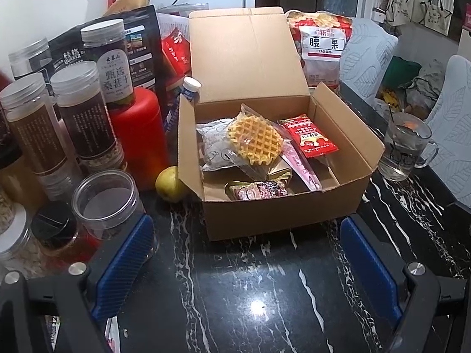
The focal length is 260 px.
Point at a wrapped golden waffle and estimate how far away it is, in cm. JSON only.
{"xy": [255, 140], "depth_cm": 39.3}
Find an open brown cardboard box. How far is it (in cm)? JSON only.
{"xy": [275, 208], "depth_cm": 30.7}
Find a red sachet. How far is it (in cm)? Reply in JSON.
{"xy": [309, 137], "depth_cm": 43.2}
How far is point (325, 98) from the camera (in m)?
0.46
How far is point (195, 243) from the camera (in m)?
0.34
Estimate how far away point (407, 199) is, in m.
0.39
